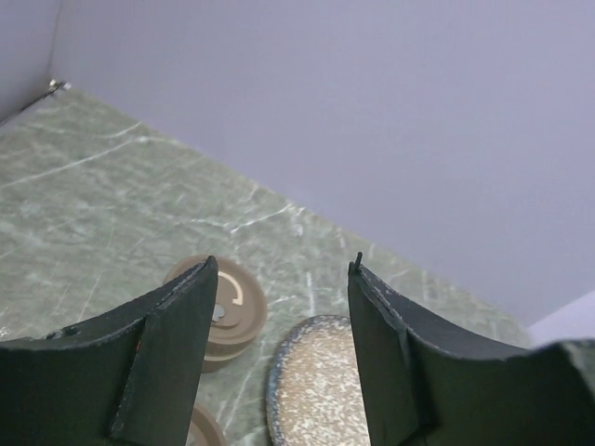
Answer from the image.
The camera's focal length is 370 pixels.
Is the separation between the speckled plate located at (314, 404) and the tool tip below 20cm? no
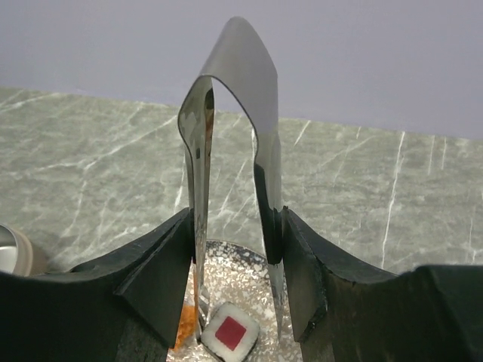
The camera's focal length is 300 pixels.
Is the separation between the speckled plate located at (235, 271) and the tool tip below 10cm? no
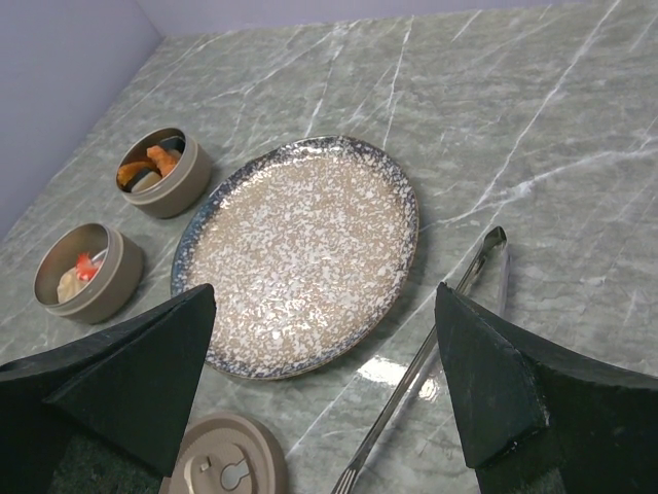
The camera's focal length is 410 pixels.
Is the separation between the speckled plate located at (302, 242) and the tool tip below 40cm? yes
